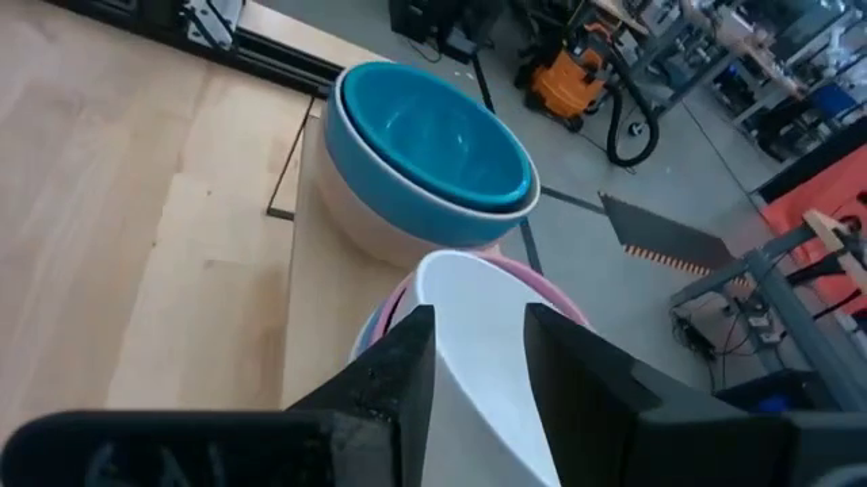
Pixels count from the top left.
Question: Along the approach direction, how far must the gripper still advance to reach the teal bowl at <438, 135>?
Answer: ~10.9 in

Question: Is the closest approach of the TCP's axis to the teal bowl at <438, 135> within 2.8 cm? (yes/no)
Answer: Yes

